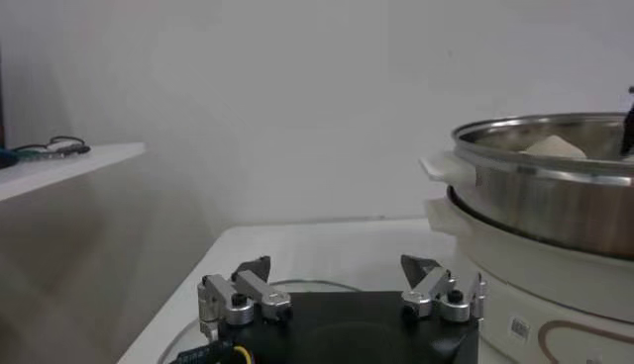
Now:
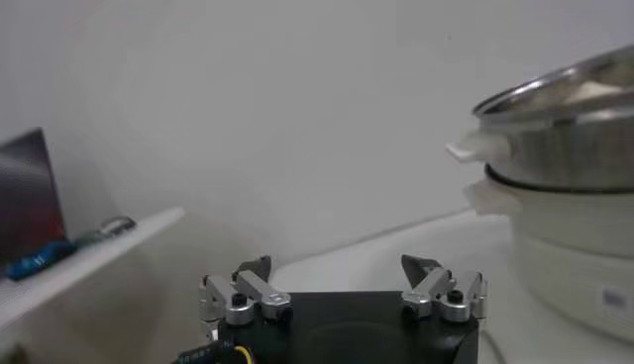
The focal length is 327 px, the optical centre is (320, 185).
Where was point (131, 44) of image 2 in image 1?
out of view
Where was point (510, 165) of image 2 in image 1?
[470, 193]
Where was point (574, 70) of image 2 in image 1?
[547, 120]
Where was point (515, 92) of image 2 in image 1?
[494, 124]
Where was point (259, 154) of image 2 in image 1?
[236, 113]
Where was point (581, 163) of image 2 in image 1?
[530, 210]
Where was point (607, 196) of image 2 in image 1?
[542, 244]
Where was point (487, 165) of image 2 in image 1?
[450, 187]
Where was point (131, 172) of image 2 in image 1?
[95, 94]
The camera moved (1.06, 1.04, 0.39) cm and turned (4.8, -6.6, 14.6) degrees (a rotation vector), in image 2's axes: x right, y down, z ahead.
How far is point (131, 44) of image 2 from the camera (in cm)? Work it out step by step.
Same point in image 1: out of view, so can't triangulate
Estimated depth: about 65.0 cm
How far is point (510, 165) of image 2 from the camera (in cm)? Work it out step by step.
Same point in image 1: (470, 193)
Lens distortion: small
With the camera's turn undone = (470, 193) rotated by (-4.8, 6.6, -14.6) degrees = (519, 176)
Parallax in y = 176 - 165 = 11 px
Pixels from centre = 176 - 185 = -9 px
Depth = (focal length * move down - pixels from centre * move ahead) / parallax = (327 * 1.04 - (-9) * 0.39) / 11 = (340.08 - (-3.51)) / 11 = 343.59 / 11 = 31.2 cm
